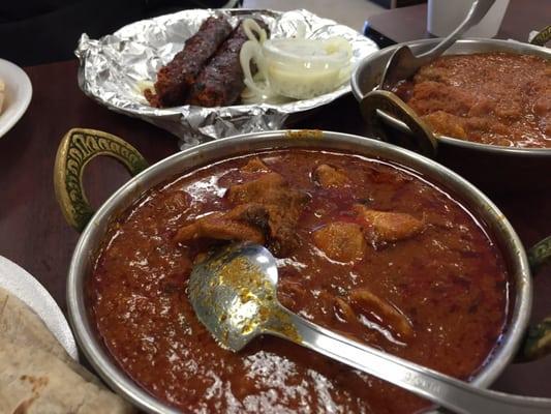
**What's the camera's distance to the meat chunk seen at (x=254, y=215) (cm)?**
Maybe 33 centimetres.

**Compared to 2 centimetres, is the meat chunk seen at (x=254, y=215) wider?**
Yep

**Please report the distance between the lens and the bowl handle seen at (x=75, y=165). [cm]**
I'd estimate 33 centimetres.

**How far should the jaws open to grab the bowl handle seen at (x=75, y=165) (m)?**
About 0.04 metres across.

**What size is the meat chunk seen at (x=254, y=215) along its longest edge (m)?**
Best guess, 0.06 metres.

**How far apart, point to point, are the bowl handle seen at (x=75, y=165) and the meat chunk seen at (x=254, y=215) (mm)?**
Straight line: 76 millimetres.

